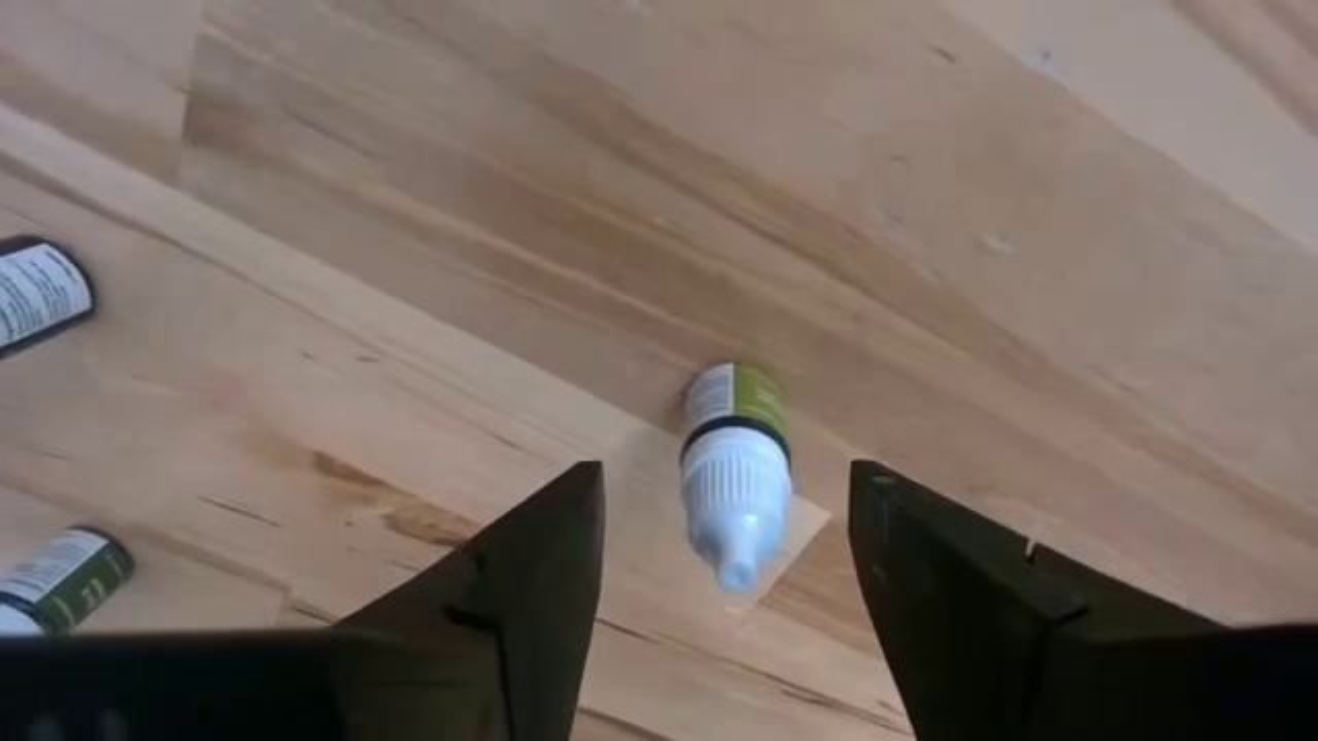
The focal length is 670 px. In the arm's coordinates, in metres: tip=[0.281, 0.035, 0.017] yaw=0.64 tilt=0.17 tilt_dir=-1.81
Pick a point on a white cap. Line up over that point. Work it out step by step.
White cap: pixel (734, 462)
Spot straight below the gripper: (731, 487)
Offset right in the image ≈ 0.000 m
Offset up in the image ≈ 0.009 m
Image right, in the arm's axes = (cos(yaw), sin(yaw)) = (cos(0.64), sin(0.64)) = (0.802, 0.597)
Image up, in the arm's axes = (-sin(yaw), cos(yaw)) = (-0.597, 0.802)
Move = offset right * image right + offset up * image up = 0.000 * (0.802, 0.597) + 0.009 * (-0.597, 0.802) = (-0.005, 0.007) m
New position = tip + move = (0.281, 0.035) + (-0.005, 0.007) = (0.276, 0.042) m
Distance to move = sqrt((-0.005)^2 + 0.007^2) = 0.009 m
Lined up to begin with (within 0.02 m)? 0.009 < 0.02, so yes
